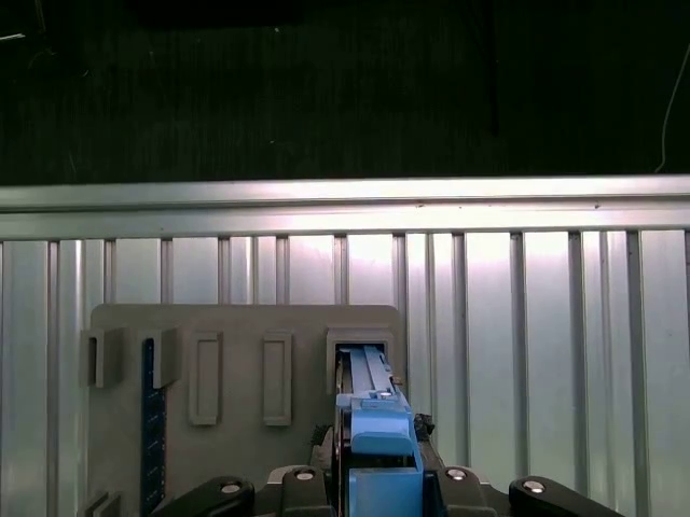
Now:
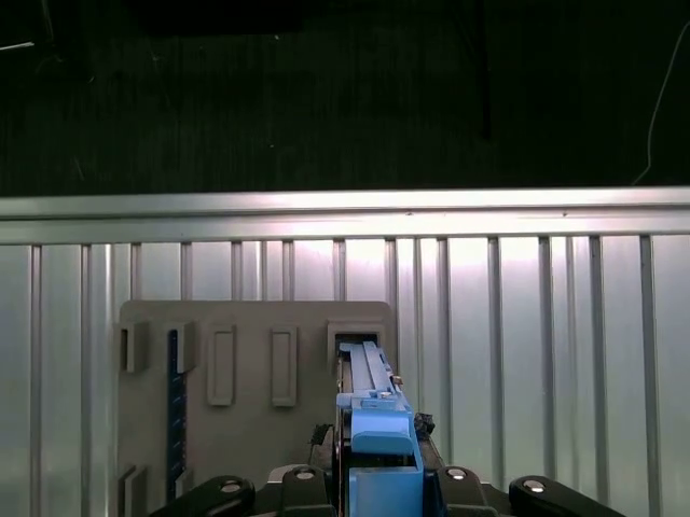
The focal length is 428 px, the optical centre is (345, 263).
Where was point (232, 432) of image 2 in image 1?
[218, 455]
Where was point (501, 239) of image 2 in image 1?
[526, 234]
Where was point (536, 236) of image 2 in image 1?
[565, 231]
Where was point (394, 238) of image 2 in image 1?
[403, 233]
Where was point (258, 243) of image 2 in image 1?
[248, 239]
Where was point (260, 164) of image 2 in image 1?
[259, 160]
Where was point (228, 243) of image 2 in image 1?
[214, 240]
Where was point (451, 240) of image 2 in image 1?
[468, 236]
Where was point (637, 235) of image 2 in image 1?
[681, 229]
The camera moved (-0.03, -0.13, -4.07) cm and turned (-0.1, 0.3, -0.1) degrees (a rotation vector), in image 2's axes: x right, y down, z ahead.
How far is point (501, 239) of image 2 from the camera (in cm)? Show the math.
In image 1: (526, 234)
Lens distortion: small
Without the rotation = (526, 234) rotated by (0.1, -0.3, 0.1) degrees = (523, 234)
Parallax in x = 523 - 501 = 22 px
Pixels from centre = 523 - 345 = 178 px
Depth = (focal length * move right - pixels from centre * move ahead) / parallax = (428 * (-0.03) - 178 * (-4.07)) / 22 = (-12.84 - (-724.46)) / 22 = 711.62 / 22 = 32.3 cm
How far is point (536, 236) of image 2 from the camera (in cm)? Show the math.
In image 1: (565, 231)
Lens distortion: small
Without the rotation = (565, 231) rotated by (0.1, -0.3, 0.1) degrees = (562, 231)
Parallax in x = 562 - 536 = 26 px
Pixels from centre = 562 - 345 = 217 px
Depth = (focal length * move right - pixels from centre * move ahead) / parallax = (428 * (-0.03) - 217 * (-4.07)) / 26 = (-12.84 - (-883.19)) / 26 = 870.35 / 26 = 33.5 cm
